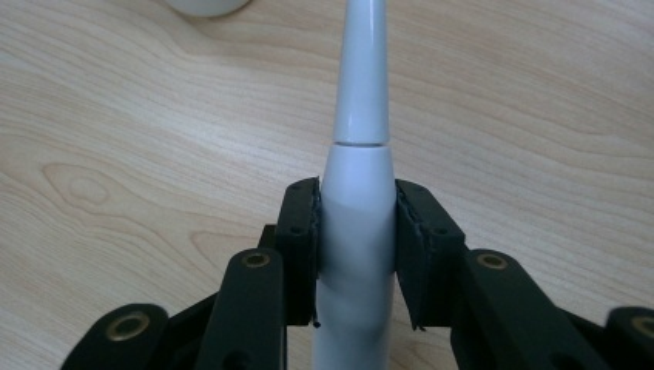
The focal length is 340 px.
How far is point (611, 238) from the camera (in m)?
0.153
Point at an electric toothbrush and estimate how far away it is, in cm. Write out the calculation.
Pixel: (363, 154)
Endpoints: (321, 183), (393, 187)
Span in pixels = √((393 - 321)² + (187 - 183)²) = 72 px
Real span ≈ 2.0 cm
Depth = focal length · real span / span in pixels = 340 · 2.0 / 72 = 9.4 cm
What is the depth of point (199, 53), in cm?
19.7
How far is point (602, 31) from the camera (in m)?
0.177
